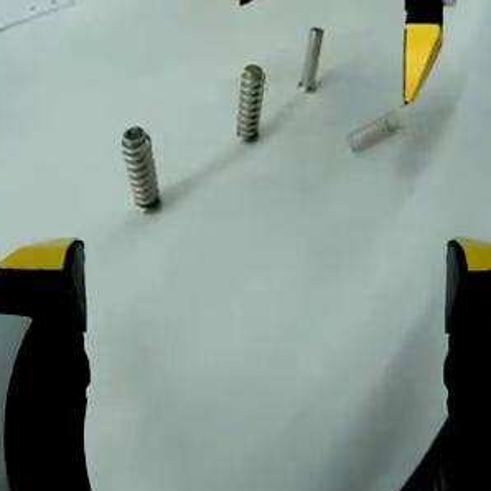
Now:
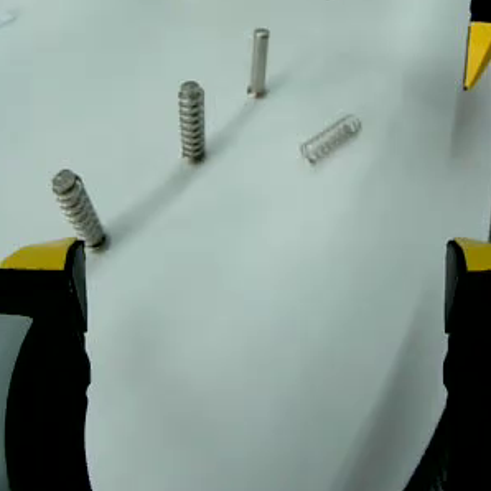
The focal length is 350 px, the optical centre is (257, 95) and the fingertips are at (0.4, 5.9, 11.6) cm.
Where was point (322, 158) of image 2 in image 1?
[365, 149]
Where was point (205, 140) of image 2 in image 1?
[259, 122]
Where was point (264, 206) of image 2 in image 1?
[310, 187]
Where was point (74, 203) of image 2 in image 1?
[141, 158]
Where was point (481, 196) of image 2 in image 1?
out of view
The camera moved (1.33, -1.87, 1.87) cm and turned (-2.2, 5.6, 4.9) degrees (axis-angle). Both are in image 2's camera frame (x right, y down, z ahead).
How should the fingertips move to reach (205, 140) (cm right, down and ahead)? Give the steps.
Same point in image 1: (259, 122)
Lens distortion: small
Without the rotation = (259, 122) rotated by (2.2, -5.6, -4.9) degrees = (227, 110)
Disparity in y = 110 - 140 = -30 px
Pixels from centre = 110 - 95 = 15 px
Depth = (focal length * move down - pixels from centre * move ahead) / disparity = (350 * (-1.87) - 15 * 1.87) / (-30) = (-654.5 - 28.05) / (-30) = -682.55 / (-30) = 22.8 cm
Right of the camera = (x - centre x) * depth / focal length = (205 - 257) * 22.8 / 350 = -3.4 cm
Down from the camera = (y - centre y) * depth / focal length = (140 - 95) * 22.8 / 350 = 2.9 cm
Offset = (right, down, depth) - fingertips = (-3.4, 2.9, 22.8) - (0.4, 5.9, 11.6) = (-3.8, -3.0, 11.2) cm
Between the fingers? no
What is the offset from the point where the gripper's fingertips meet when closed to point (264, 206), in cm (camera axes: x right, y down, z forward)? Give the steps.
Same point in image 1: (310, 187)
Lens distortion: small
Without the rotation = (310, 187) rotated by (2.2, -5.6, -4.9) degrees = (282, 169)
Disparity in y = 169 - 206 = -37 px
Pixels from centre = 169 - 95 = 74 px
Depth = (focal length * move down - pixels from centre * move ahead) / disparity = (350 * (-1.87) - 74 * 1.87) / (-37) = (-654.5 - 138.38) / (-37) = -792.88 / (-37) = 21.4 cm
Right of the camera ~ 0.5 cm
Down from the camera ~ 7.1 cm
Offset = (right, down, depth) - fingertips = (0.5, 7.1, 21.4) - (0.4, 5.9, 11.6) = (0.1, 1.2, 9.8) cm
Between the fingers? no
